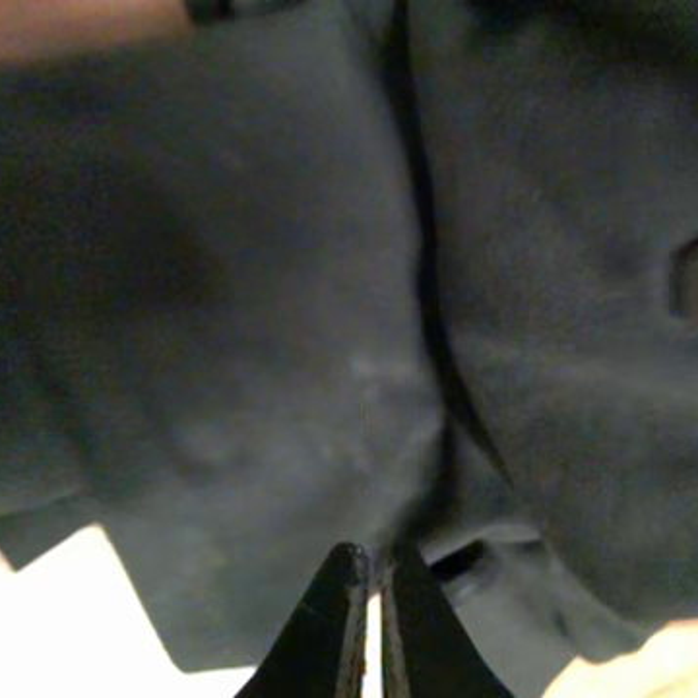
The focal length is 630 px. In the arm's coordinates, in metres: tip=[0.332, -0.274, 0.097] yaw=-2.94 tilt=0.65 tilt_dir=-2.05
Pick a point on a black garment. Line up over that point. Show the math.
Black garment: at (171, 202)
Going straight down, the gripper lands at: (214, 475)
Error right in the picture ≈ -0.014 m
Error up in the picture ≈ 0.077 m
Picture right, in the arm's axes = (cos(yaw), sin(yaw)) = (cos(-2.94), sin(-2.94)) = (-0.980, -0.200)
Picture up, in the arm's axes = (-sin(yaw), cos(yaw)) = (0.200, -0.980)
Move = error right × picture right + error up × picture up = -0.014 × (-0.980, -0.200) + 0.077 × (0.200, -0.980) = (0.029, -0.073) m
Target = tip + move = (0.332, -0.274) + (0.029, -0.073) = (0.361, -0.347) m
Distance to move = √(0.029² + (-0.073)²) = 0.079 m
Already lined up (within 0.02 m)? 0.079 ≥ 0.02, so no
